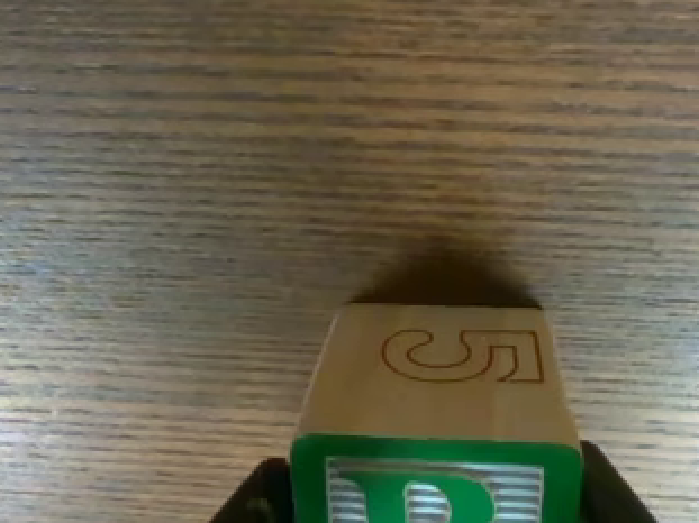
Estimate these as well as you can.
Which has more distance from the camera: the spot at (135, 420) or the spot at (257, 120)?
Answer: The spot at (135, 420)
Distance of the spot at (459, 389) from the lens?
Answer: 8.1 cm
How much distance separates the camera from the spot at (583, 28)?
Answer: 8.3 cm
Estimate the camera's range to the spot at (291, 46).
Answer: 8.9 cm
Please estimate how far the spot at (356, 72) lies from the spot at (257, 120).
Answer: 1.4 cm
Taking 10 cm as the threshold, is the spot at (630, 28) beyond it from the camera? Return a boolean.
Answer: False
